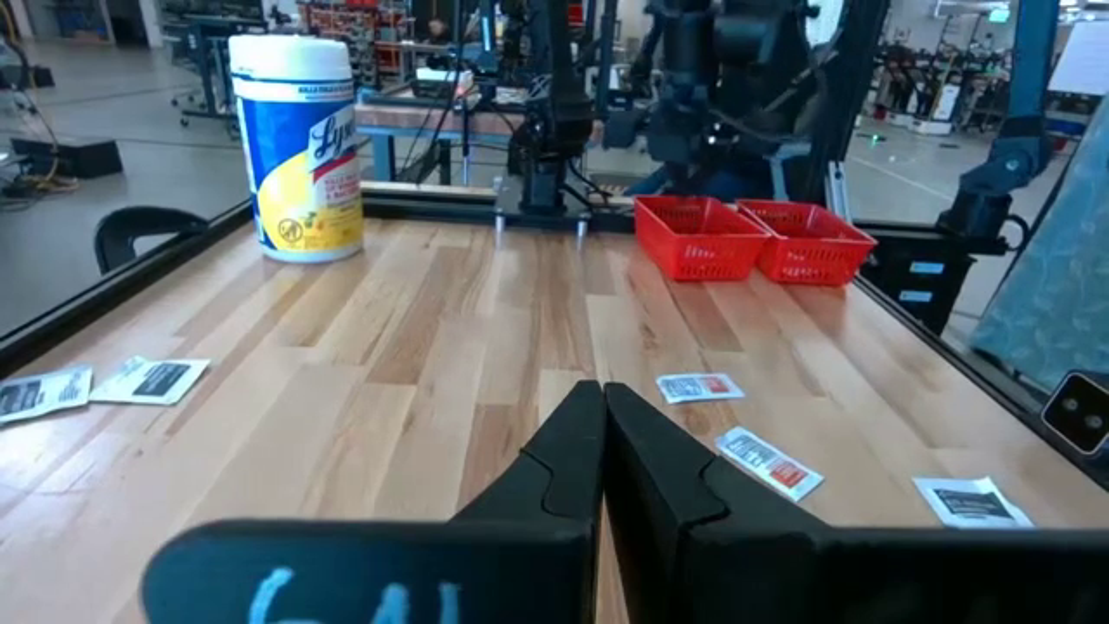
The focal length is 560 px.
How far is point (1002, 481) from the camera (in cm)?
35.3
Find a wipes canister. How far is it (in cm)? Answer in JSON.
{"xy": [290, 70], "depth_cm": 50.1}
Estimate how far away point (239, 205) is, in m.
0.679
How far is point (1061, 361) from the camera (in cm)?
226.5
